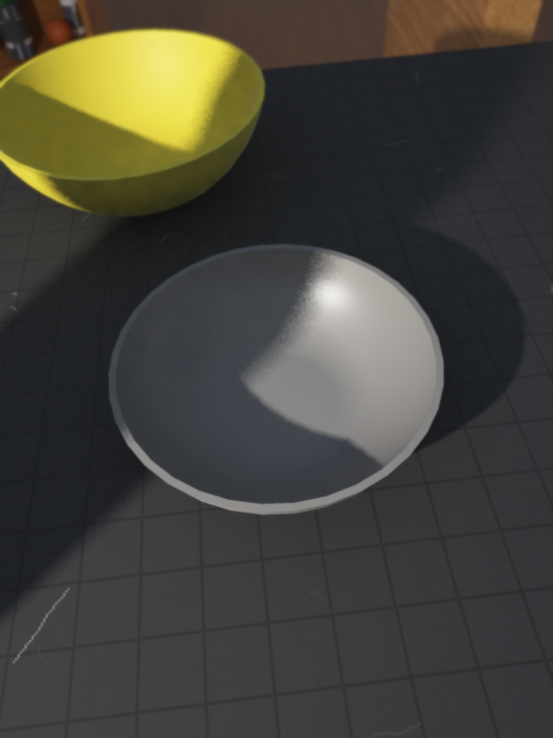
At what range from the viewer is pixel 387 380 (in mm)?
278

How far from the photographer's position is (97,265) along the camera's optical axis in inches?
13.88

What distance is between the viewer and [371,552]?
0.799 feet

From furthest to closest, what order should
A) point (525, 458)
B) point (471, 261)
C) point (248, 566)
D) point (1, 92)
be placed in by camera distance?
point (1, 92)
point (471, 261)
point (525, 458)
point (248, 566)

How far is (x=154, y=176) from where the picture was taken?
31.2 cm

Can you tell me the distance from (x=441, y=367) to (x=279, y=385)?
0.256ft

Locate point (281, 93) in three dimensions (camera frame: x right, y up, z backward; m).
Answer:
(0.004, 0.208, -0.458)

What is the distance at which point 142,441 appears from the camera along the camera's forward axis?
24.5cm

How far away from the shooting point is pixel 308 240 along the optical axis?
1.173 feet

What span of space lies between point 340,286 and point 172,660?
7.07 inches

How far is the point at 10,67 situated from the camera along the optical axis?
5.217ft

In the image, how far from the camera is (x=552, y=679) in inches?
8.40

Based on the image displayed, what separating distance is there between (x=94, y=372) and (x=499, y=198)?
0.855ft

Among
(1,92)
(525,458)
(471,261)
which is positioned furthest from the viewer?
(1,92)

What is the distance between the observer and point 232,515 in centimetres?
25.6

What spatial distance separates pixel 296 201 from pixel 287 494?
0.21 meters

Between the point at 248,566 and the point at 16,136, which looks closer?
the point at 248,566

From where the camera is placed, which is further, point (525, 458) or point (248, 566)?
point (525, 458)

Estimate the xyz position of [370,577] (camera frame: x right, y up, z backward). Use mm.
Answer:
(37, -82, -238)

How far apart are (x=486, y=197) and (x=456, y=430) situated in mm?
172

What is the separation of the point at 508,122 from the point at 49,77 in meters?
0.31

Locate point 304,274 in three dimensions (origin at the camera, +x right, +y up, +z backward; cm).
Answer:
(1.4, 4.7, -30.3)

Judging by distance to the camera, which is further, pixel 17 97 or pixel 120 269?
pixel 17 97
